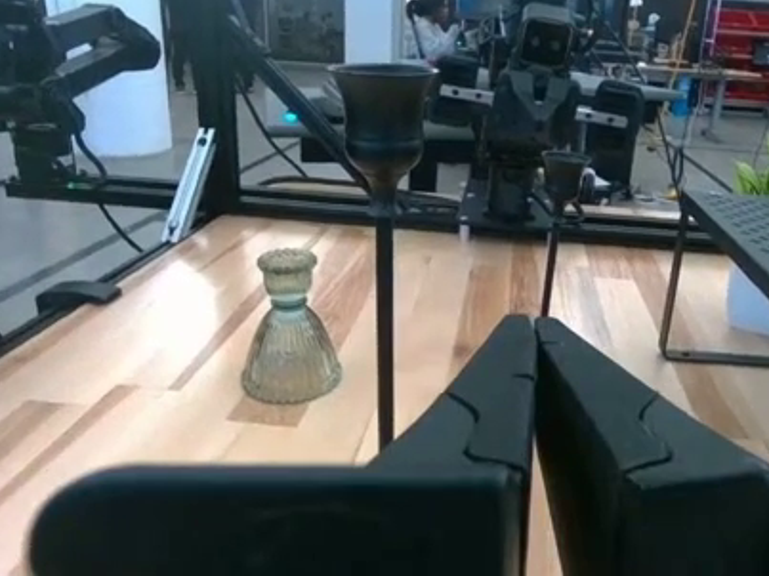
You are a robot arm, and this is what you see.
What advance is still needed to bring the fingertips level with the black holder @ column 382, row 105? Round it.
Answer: 9 cm
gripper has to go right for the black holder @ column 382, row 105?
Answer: No
